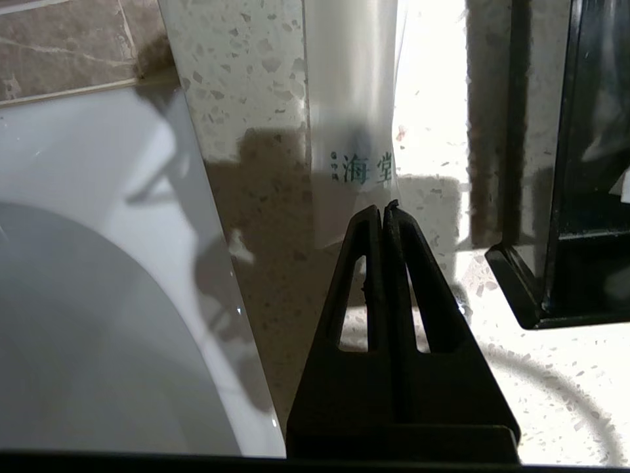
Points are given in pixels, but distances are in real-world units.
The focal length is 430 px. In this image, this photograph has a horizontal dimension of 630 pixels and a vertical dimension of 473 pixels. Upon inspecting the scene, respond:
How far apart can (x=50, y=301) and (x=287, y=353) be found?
0.957 m

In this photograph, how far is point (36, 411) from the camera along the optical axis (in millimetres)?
1029

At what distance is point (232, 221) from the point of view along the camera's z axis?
0.550 ft

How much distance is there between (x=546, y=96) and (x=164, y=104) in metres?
0.347

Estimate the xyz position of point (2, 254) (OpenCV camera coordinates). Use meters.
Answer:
(-0.654, 0.038, 0.936)

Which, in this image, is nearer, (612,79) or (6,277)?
(612,79)

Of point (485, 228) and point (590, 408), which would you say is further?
point (590, 408)

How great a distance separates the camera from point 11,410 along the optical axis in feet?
3.374

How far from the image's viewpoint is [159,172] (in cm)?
40.4

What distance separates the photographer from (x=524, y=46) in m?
0.128

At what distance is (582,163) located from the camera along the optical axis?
0.137 metres

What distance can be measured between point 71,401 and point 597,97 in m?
1.181

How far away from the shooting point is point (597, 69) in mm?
125

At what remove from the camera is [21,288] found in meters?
0.958

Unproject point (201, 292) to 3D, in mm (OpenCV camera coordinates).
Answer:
(-118, 58, 454)

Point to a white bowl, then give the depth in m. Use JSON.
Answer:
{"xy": [58, 341], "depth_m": 0.982}

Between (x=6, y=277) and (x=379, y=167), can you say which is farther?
(x=6, y=277)

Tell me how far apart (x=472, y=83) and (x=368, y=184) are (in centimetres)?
5.1
